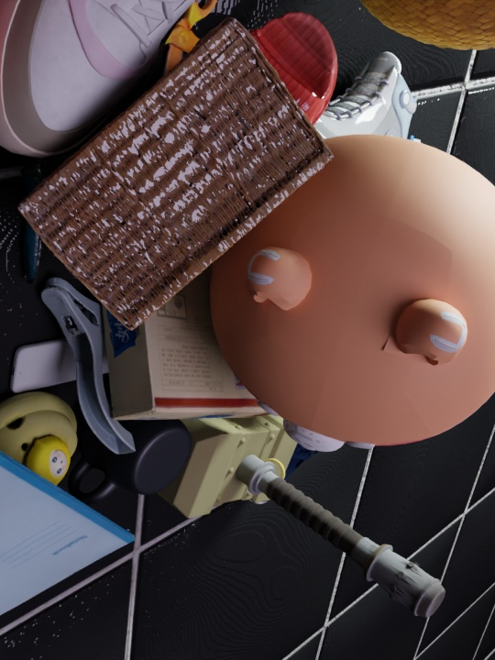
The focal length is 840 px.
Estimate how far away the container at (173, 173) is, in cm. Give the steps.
Endpoints: (67, 271), (283, 81)
Physical span ~ 20.5 cm
Span in the image = sqrt((283 - 67)**2 + (271 - 81)**2) = 288 px
Distance from the camera = focal length * physical span / span in the image = 840 * 20.5 / 288 = 59.8 cm
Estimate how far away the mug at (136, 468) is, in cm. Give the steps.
Endpoints: (73, 458), (189, 458)
Physical span ~ 11.1 cm
Span in the image = 189 - 73 = 116 px
Distance from the camera = focal length * physical span / span in the image = 840 * 11.1 / 116 = 80.4 cm
